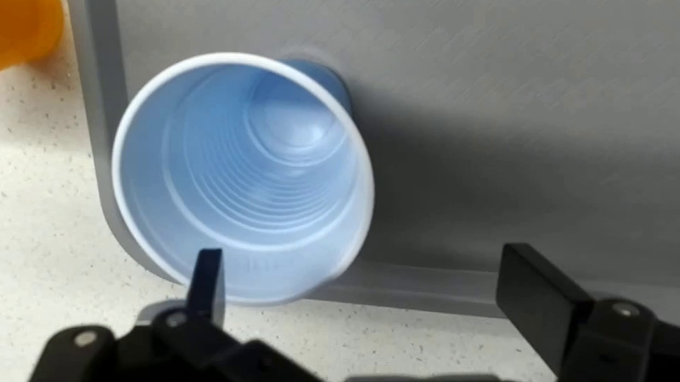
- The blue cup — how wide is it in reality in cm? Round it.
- about 9 cm
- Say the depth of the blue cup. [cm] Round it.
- about 26 cm
